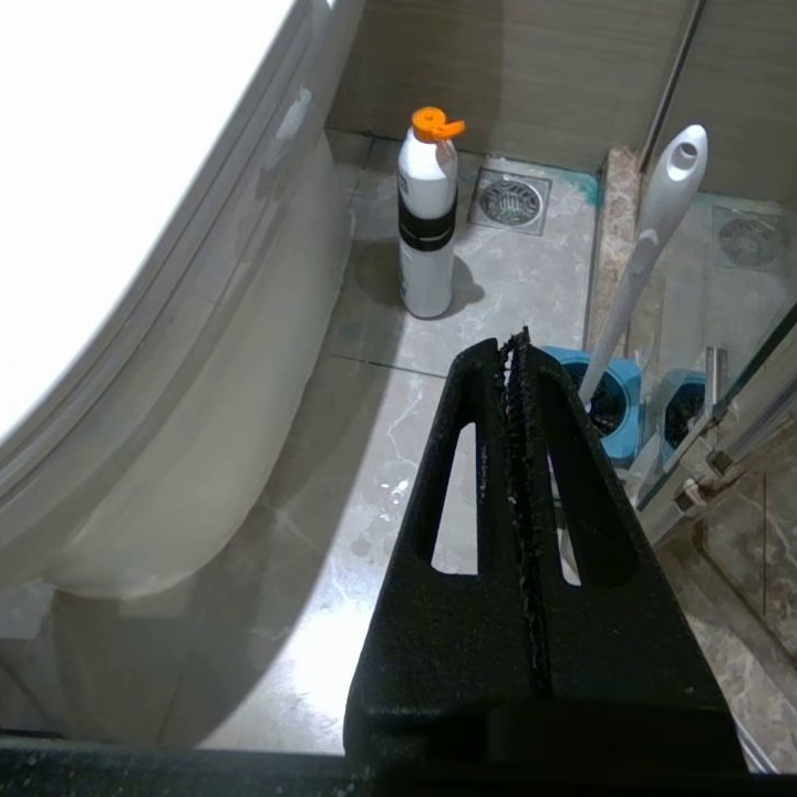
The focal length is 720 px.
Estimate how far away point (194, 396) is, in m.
0.570
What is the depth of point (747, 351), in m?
0.393
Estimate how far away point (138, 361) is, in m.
0.361
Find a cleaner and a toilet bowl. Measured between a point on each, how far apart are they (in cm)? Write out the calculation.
Cleaner: pixel (427, 164), depth ≈ 64.7 cm
Toilet bowl: pixel (34, 206), depth ≈ 35.0 cm
Offset in the image plane ≈ 22.5 cm
Depth offset = 64.7 - 35.0 = 29.7 cm
Distance = √(offset in the image plane² + depth offset²) = √(22.5² + 29.7²) = 37.3 cm
